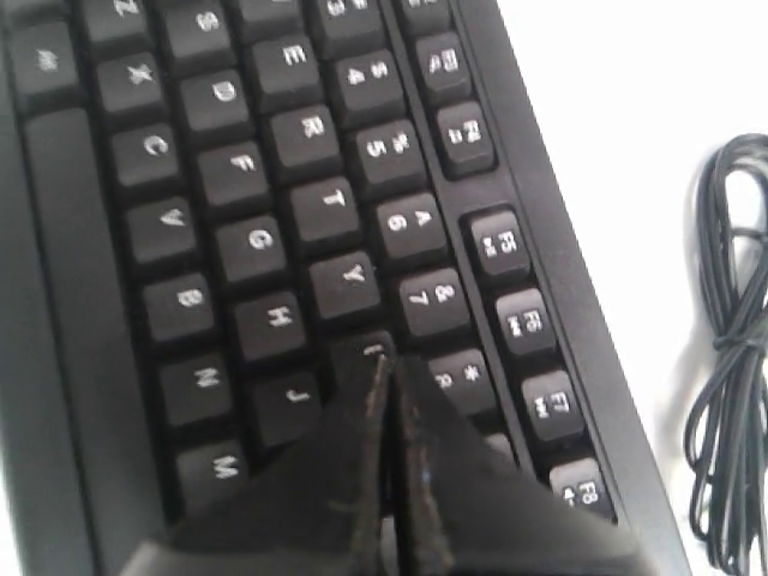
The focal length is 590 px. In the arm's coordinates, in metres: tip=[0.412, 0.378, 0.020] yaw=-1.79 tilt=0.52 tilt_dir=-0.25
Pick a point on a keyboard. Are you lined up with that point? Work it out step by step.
Keyboard: pixel (259, 192)
Where the gripper would land: (387, 424)
Gap right in the picture ≈ -0.031 m
Gap up in the picture ≈ 0.052 m
Picture right, in the arm's axes = (cos(yaw), sin(yaw)) = (cos(-1.79), sin(-1.79)) = (-0.217, -0.976)
Picture up, in the arm's axes = (-sin(yaw), cos(yaw)) = (0.976, -0.217)
Move = gap right × picture right + gap up × picture up = -0.031 × (-0.217, -0.976) + 0.052 × (0.976, -0.217) = (0.057, 0.019) m
New position = tip + move = (0.412, 0.378) + (0.057, 0.019) = (0.469, 0.397) m
Length of the move = √(0.057² + 0.019²) = 0.060 m
Lined up (within 0.02 m)? 0.060 ≥ 0.02, so no
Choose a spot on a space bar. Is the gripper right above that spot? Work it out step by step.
Space bar: pixel (121, 486)
Where the gripper would land: (387, 424)
Gap right in the picture ≈ -0.057 m
Gap up in the picture ≈ -0.014 m
Picture right, in the arm's axes = (cos(yaw), sin(yaw)) = (cos(-1.79), sin(-1.79)) = (-0.217, -0.976)
Picture up, in the arm's axes = (-sin(yaw), cos(yaw)) = (0.976, -0.217)
Move = gap right × picture right + gap up × picture up = -0.057 × (-0.217, -0.976) + (-0.014) × (0.976, -0.217) = (-0.001, 0.059) m
New position = tip + move = (0.412, 0.378) + (-0.001, 0.059) = (0.411, 0.437) m
Length of the move = √((-0.001)² + 0.059²) = 0.059 m
Lined up (within 0.02 m)? 0.059 ≥ 0.02, so no
